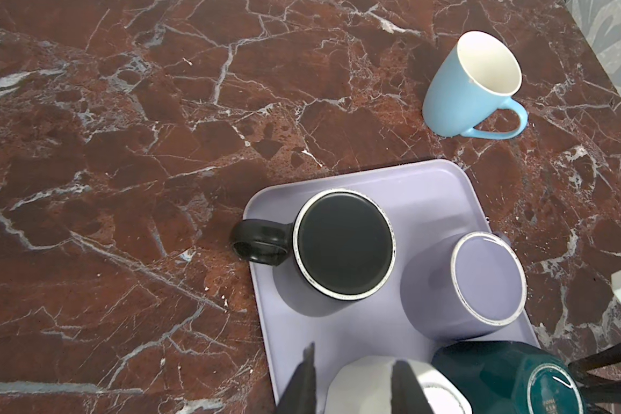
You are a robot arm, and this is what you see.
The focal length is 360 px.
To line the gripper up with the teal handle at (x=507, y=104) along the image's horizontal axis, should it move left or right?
right
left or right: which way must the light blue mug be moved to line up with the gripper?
left
